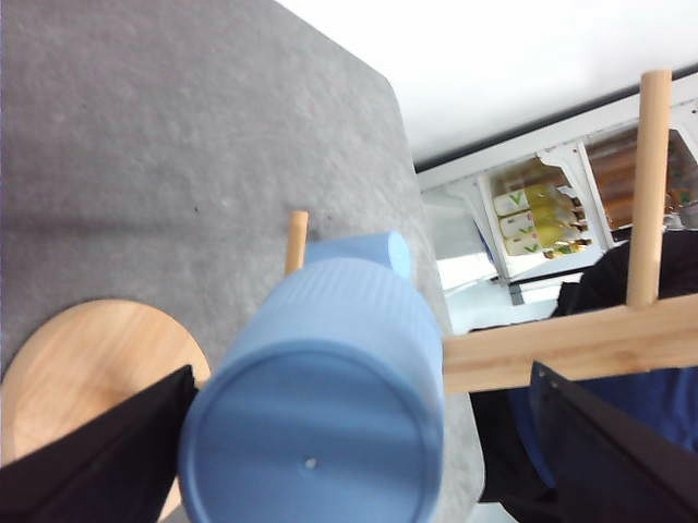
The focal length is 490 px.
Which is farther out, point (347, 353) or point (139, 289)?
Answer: point (139, 289)
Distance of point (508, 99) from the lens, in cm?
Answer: 118.8
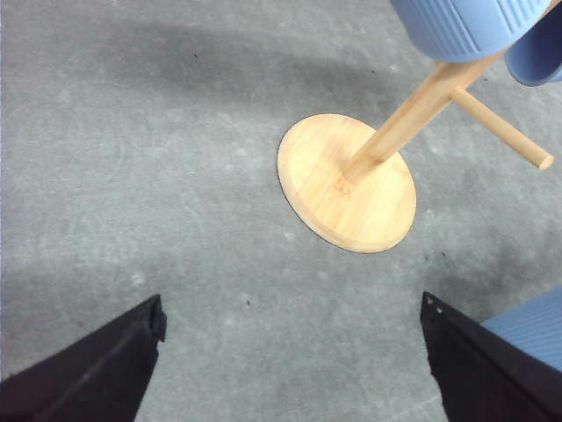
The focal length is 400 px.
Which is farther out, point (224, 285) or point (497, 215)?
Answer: point (497, 215)
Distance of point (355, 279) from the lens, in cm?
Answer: 34.9
